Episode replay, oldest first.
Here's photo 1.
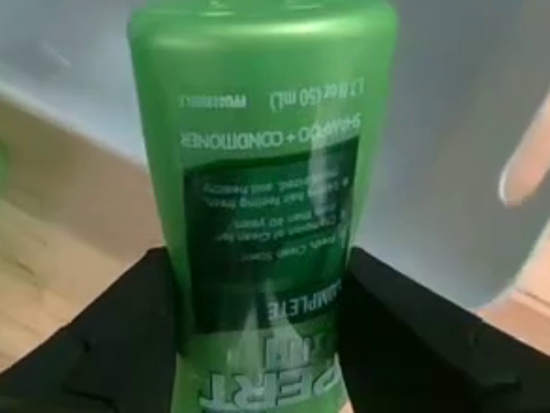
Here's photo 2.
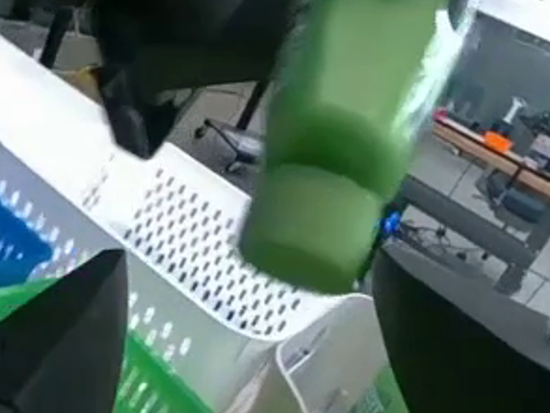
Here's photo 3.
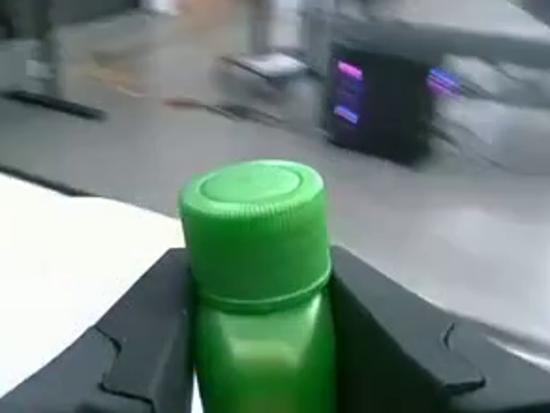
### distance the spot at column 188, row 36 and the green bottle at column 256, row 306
474.7 centimetres

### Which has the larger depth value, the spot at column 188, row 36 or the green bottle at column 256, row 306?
the spot at column 188, row 36

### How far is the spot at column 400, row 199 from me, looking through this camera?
245.2 centimetres

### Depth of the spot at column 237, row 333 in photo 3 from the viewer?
8.6 centimetres

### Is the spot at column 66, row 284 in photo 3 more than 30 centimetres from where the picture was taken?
yep

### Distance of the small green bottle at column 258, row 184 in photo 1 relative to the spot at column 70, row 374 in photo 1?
3.7 centimetres

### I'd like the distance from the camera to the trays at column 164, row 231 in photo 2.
43.1 centimetres

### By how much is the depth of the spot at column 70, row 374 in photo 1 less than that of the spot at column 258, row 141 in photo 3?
281.2 centimetres

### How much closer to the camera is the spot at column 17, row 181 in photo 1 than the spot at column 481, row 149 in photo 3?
270.0 centimetres

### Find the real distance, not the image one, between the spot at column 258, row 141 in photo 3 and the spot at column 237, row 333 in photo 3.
280.7 centimetres

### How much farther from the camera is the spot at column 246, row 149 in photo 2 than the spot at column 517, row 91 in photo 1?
340.7 centimetres

